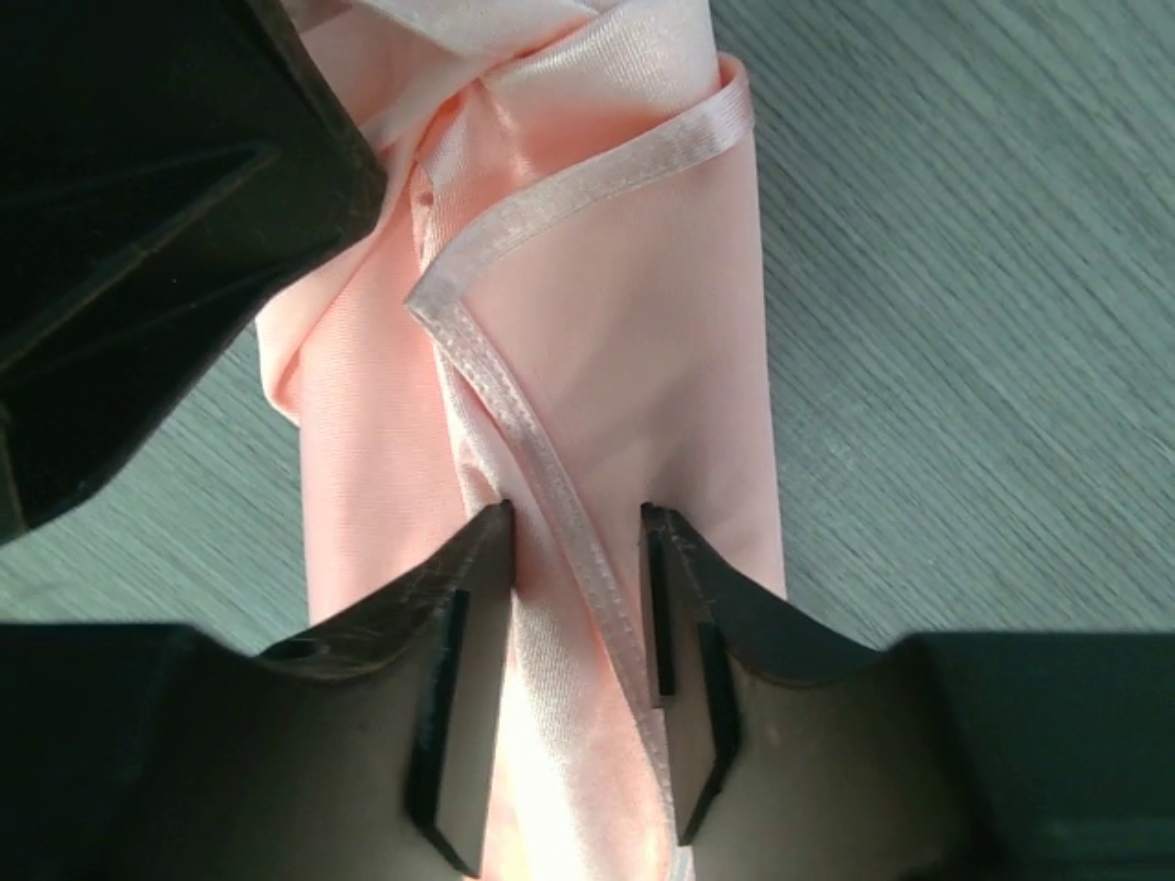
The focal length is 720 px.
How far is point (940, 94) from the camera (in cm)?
12.3
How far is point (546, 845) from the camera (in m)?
0.168
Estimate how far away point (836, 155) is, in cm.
12.8
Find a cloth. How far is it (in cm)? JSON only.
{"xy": [540, 338], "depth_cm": 13.4}
